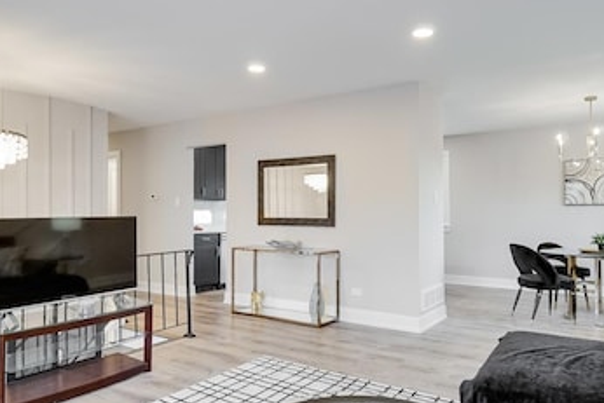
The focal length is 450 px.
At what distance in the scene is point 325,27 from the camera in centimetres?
321

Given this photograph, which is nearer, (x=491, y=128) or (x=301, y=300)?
(x=301, y=300)

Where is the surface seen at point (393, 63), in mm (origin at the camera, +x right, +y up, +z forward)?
(831, 1227, 3985)

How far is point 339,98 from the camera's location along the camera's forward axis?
5.08 meters

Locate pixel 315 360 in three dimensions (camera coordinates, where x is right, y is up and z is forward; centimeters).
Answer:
(12, -132, 367)

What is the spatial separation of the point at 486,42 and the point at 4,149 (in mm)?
4006

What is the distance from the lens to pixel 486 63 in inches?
154

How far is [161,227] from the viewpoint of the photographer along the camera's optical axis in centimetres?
684

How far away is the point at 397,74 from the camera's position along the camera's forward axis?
430 centimetres

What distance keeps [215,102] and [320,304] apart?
2704 mm

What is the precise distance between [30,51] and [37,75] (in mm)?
742

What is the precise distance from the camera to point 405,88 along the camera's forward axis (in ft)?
15.1

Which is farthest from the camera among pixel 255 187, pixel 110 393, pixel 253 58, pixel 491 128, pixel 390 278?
pixel 491 128

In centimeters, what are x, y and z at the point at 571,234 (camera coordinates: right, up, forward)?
(409, -51, 654)

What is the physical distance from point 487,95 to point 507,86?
0.36m

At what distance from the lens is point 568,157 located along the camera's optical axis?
6.52 m

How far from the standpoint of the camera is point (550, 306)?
5.20 metres

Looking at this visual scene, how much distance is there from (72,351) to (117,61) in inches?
96.5

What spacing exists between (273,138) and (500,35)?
2.99 m

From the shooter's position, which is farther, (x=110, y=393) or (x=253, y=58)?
(x=253, y=58)

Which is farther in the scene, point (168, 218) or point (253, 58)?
point (168, 218)

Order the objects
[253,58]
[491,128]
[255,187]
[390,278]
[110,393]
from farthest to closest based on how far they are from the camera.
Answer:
[491,128]
[255,187]
[390,278]
[253,58]
[110,393]

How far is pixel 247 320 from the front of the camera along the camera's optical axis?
5.16m
